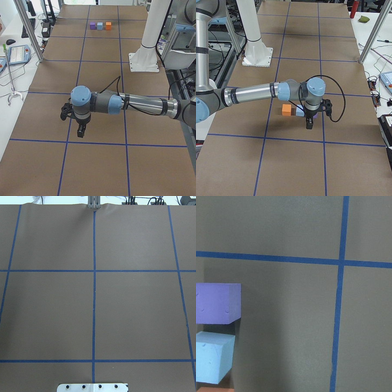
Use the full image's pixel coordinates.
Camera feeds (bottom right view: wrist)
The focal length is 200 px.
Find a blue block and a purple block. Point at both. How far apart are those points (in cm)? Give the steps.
Blue block: at (205, 357), depth: about 29.4 cm
Purple block: at (213, 302), depth: about 29.4 cm
Difference in the image plane: about 8.2 cm
Depth difference = 29.4 - 29.4 = 0.0 cm
Total distance = sqrt(difference in the image plane^2 + depth difference^2) = sqrt(8.2^2 + 0.0^2) = 8.2 cm
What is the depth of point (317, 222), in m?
0.352
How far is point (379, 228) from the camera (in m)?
0.355
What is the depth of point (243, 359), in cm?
36.0
